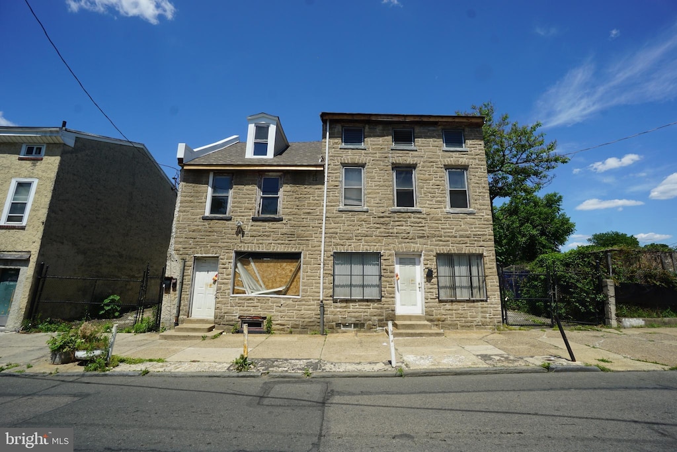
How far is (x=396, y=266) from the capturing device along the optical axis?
37.8ft

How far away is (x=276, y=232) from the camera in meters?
11.6

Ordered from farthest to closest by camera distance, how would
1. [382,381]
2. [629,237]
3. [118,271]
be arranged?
[629,237] → [118,271] → [382,381]

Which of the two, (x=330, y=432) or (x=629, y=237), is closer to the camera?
(x=330, y=432)

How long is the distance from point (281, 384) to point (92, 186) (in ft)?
46.8

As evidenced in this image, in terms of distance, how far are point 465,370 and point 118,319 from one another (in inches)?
557

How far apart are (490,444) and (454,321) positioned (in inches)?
306

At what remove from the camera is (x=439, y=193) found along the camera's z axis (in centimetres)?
1203

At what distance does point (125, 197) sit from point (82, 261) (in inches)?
158

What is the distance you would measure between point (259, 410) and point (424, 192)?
9602 mm

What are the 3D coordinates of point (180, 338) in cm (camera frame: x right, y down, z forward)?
(-528, 375, 1005)

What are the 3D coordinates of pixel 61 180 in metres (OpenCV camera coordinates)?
(-11.81, -1.92, 12.87)

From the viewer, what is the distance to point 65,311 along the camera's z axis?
511 inches

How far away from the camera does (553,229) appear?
1222 inches

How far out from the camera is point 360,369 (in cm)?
680

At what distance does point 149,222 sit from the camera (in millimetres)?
18312

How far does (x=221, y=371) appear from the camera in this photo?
6742 mm

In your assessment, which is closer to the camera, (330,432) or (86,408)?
(330,432)

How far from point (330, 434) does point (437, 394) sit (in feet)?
7.96

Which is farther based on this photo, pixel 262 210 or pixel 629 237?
pixel 629 237

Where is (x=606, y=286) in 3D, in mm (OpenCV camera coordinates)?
(9936, 2254, 11172)

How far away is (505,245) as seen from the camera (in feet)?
102

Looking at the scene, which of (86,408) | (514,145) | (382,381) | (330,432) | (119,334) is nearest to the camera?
(330,432)
